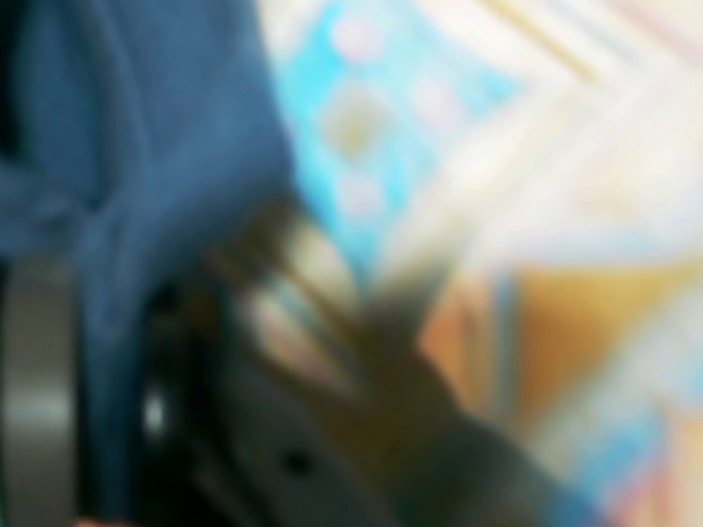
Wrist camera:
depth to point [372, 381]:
11.4 centimeters
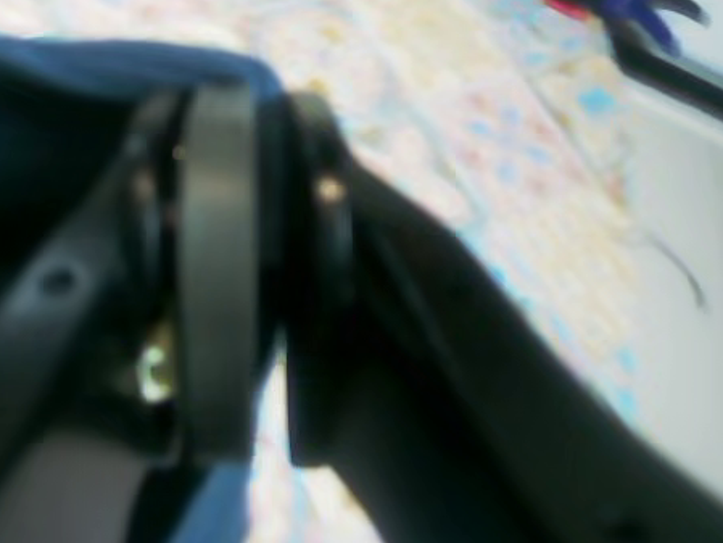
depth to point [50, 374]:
7.0 centimeters
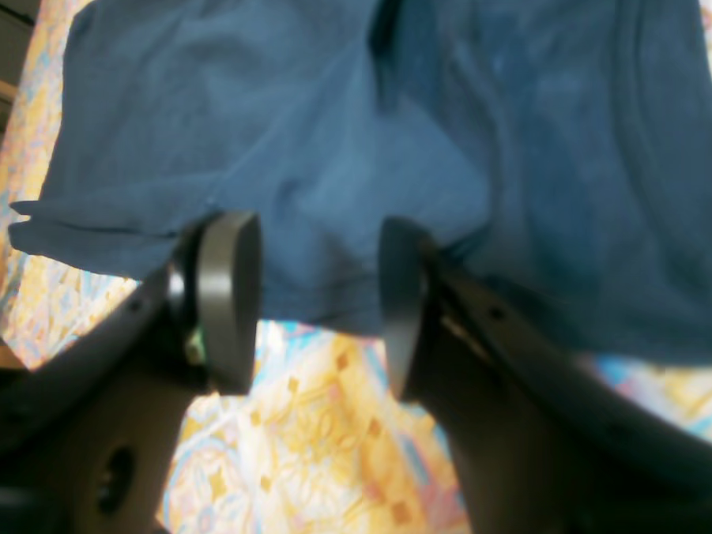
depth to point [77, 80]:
48.8 centimeters
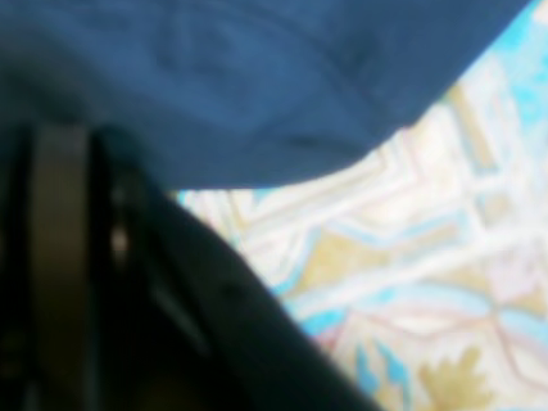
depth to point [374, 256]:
18.7 centimeters
